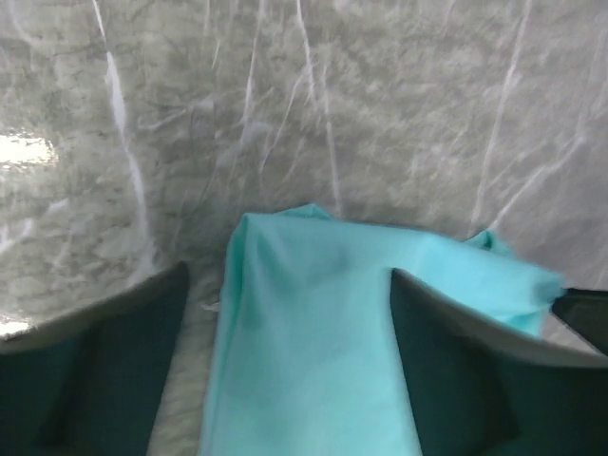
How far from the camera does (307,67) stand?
201 millimetres

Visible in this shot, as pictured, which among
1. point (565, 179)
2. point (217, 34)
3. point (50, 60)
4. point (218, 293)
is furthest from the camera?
point (565, 179)

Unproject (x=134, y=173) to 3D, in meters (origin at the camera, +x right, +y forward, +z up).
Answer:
(-0.077, 0.170, 0.026)

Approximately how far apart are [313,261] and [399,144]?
0.108 m

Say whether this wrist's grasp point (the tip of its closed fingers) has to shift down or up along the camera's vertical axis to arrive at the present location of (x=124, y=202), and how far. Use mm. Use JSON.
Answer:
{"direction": "up", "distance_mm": 30}

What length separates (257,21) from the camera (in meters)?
0.184

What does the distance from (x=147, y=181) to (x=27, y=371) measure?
12.3 centimetres

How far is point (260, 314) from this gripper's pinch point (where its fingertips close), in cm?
3.7

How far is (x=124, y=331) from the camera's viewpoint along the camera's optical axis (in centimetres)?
9.7

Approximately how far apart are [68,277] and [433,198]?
226mm

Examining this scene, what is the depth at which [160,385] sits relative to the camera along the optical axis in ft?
0.397

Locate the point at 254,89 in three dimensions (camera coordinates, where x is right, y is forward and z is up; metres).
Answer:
(-0.025, 0.190, 0.072)

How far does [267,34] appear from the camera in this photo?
0.188 meters

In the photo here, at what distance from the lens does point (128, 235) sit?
174mm

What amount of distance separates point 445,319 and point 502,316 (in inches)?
7.67

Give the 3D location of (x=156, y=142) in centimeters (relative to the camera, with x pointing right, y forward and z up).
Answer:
(-6.8, 17.2, 4.1)

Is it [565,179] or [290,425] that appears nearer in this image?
[290,425]

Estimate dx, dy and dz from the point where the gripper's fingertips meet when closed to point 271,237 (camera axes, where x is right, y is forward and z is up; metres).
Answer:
(-0.009, 0.022, 0.014)

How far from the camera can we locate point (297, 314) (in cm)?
18.5

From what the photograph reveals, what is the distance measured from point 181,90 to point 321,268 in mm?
108

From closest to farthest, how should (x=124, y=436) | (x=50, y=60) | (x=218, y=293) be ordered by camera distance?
(x=124, y=436), (x=50, y=60), (x=218, y=293)

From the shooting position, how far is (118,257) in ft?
0.569

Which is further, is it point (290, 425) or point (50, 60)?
point (290, 425)

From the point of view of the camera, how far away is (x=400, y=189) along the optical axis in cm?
24.8

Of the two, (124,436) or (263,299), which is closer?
(124,436)

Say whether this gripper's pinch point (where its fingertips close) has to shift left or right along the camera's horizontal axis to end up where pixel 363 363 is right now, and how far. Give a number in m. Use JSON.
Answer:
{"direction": "right", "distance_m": 0.042}

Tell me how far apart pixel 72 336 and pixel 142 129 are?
0.116 meters
